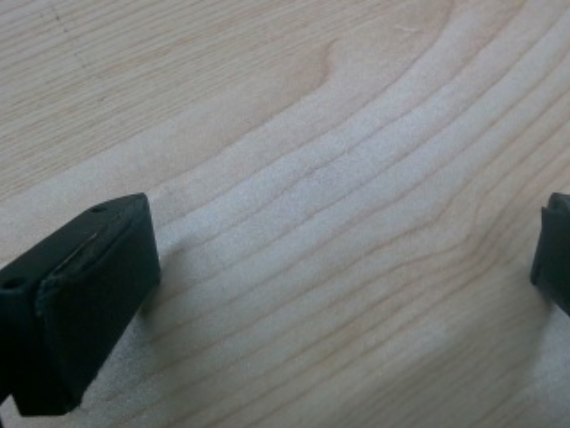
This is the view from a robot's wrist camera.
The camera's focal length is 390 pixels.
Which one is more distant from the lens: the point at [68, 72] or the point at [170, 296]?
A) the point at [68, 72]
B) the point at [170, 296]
A
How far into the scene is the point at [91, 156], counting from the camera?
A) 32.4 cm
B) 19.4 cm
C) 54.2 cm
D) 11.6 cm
D
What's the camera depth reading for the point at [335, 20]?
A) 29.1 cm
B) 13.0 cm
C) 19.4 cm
B
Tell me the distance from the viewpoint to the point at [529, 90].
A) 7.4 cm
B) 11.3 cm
B
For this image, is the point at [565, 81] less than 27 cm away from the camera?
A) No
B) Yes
B
